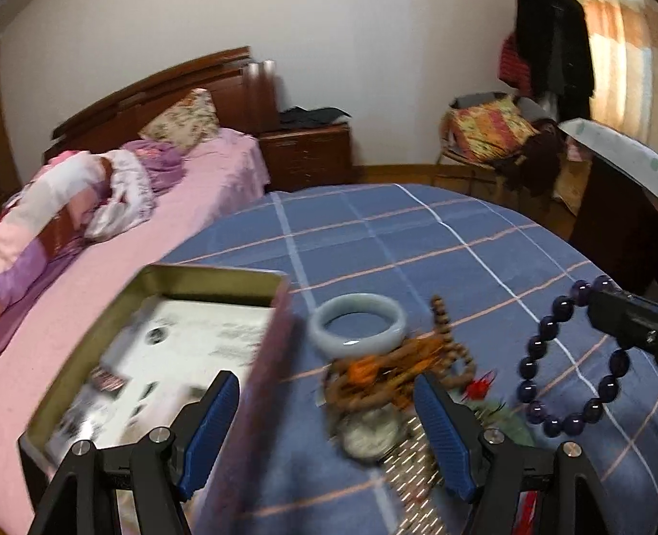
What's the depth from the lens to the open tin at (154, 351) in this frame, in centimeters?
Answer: 20.9 centimeters
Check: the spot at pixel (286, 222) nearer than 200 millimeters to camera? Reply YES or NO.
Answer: NO
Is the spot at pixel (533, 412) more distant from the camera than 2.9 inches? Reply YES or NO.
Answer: YES
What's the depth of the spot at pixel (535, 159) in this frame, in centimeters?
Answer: 99.0 centimeters
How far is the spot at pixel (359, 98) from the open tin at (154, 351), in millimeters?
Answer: 2042 millimeters
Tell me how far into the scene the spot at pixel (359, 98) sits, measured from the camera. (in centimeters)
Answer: 179.8 centimeters
